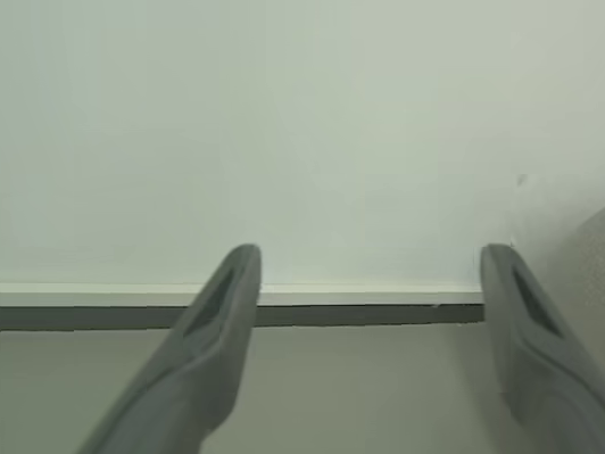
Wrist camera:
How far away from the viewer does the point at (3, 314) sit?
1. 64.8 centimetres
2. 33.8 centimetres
1
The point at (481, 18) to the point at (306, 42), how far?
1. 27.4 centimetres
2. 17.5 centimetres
2
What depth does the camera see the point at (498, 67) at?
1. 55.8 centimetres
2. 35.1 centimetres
1
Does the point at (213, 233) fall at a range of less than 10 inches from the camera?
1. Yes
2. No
2
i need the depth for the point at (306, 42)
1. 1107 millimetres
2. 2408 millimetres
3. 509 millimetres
3
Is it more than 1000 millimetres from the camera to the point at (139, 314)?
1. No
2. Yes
1
